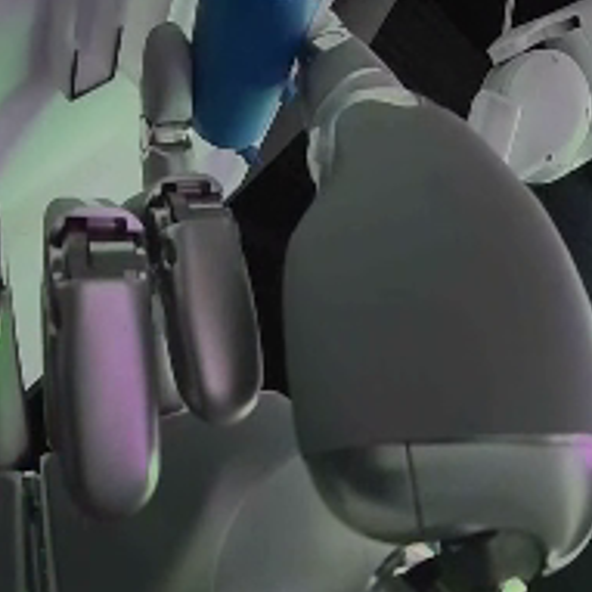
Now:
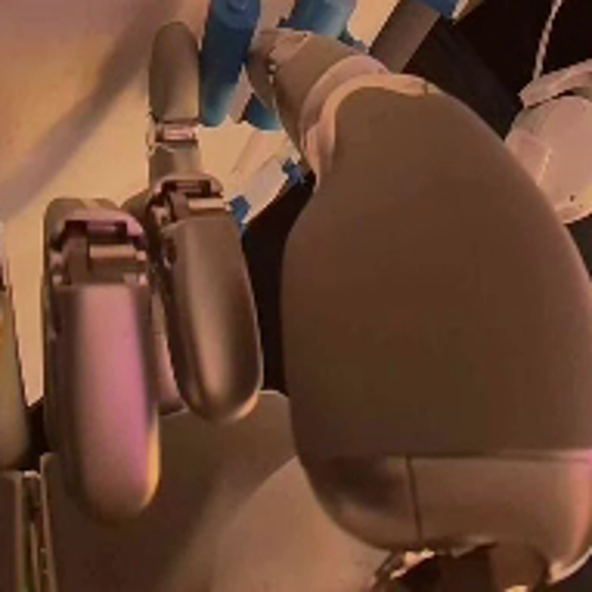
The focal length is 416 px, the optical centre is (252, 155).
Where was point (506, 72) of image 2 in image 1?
[476, 32]
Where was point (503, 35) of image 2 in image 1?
out of view
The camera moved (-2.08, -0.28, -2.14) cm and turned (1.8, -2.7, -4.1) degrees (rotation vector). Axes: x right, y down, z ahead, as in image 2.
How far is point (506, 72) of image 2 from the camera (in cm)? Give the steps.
In image 1: (476, 32)
Lens distortion: too large to triangulate
Depth by eye ≈ 231.4 cm
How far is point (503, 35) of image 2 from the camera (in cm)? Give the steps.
In image 1: out of view, so can't triangulate
Depth by eye ≈ 228.3 cm
